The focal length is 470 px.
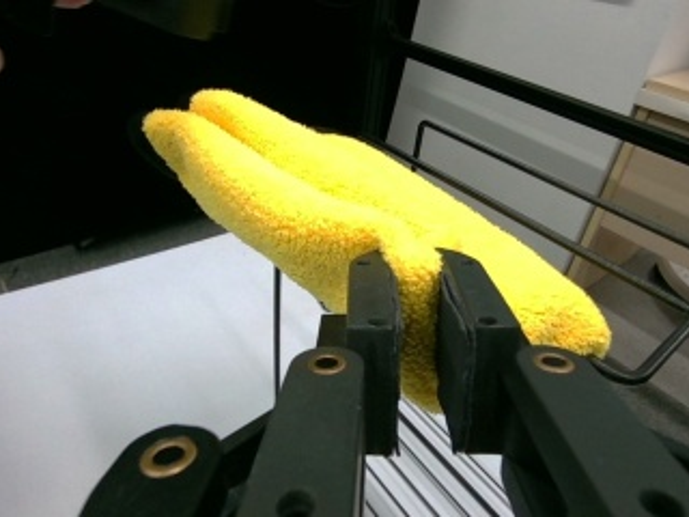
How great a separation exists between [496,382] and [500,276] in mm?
47

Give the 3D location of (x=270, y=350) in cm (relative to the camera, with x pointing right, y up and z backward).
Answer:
(-7.5, -9.3, -48.0)

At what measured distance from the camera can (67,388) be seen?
1.401 ft

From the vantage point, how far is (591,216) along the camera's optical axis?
1354 millimetres

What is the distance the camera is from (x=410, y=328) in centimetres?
9.7

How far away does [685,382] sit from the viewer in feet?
4.269

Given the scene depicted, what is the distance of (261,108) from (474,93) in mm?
1529

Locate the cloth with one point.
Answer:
[345,205]

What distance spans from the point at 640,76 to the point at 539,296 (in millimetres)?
1303

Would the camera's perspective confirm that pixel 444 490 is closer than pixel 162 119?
No

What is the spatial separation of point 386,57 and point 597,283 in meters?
1.094

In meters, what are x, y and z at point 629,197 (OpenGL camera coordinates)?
(0.811, 0.175, -1.281)

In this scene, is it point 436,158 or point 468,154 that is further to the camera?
point 436,158

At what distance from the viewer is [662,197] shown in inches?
47.71

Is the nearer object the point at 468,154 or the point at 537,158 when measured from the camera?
the point at 537,158

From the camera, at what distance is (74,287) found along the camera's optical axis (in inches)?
20.98

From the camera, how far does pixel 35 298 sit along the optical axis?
1.691 ft

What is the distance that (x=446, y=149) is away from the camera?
67.05 inches
